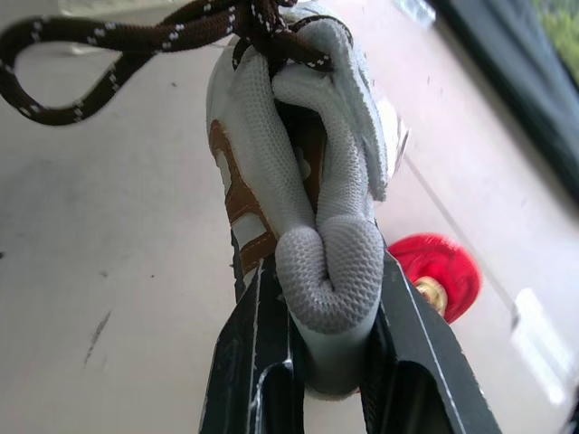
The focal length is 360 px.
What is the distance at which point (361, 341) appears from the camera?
0.06 m

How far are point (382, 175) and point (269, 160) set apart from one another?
2.6 cm

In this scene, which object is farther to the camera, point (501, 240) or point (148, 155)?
point (501, 240)

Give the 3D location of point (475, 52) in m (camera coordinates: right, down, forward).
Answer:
(0.212, -0.188, 0.394)

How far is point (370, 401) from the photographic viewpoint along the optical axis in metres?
0.07

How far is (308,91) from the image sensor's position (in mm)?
81

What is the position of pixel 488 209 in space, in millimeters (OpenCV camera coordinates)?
(198, -10, 346)

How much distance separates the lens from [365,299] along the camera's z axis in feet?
0.20

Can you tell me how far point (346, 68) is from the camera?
0.08 m

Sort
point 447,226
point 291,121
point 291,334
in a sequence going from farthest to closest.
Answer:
point 447,226, point 291,121, point 291,334

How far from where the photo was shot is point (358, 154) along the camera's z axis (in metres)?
0.08

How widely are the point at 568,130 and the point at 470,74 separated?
12.4 cm

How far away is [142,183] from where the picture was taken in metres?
0.23

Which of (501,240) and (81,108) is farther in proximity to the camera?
(501,240)

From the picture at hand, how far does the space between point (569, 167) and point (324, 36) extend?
42.4 cm

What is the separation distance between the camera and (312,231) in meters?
0.07

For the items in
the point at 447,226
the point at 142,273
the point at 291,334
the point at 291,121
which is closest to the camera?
the point at 291,334

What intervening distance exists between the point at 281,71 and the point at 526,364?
0.34m

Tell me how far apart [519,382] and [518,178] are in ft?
0.69

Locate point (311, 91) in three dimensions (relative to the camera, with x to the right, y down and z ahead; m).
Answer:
(0.005, -0.029, 0.080)

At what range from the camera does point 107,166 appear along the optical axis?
0.22m

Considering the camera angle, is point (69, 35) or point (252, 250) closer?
point (69, 35)

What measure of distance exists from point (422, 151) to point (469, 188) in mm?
62
